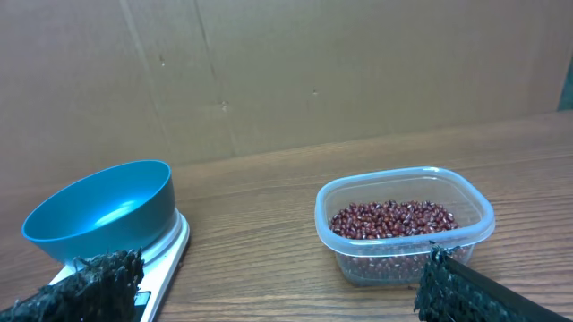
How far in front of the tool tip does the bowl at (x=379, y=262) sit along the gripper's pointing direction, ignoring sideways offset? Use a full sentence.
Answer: The axial distance from the jaws to the bowl at (x=379, y=262) is 12.4 centimeters.
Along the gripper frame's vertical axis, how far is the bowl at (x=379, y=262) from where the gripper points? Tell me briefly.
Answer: Shift 11.8 centimeters down.
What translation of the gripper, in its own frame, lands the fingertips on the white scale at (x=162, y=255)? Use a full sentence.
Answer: It's 14.9 centimeters to the left, 18.0 centimeters down and 19.8 centimeters forward.
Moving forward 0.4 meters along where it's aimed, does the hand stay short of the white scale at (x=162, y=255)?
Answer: No
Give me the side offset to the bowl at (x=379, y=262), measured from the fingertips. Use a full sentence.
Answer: The off-center distance of the bowl at (x=379, y=262) from the gripper centerline is 8.3 centimeters to the right.
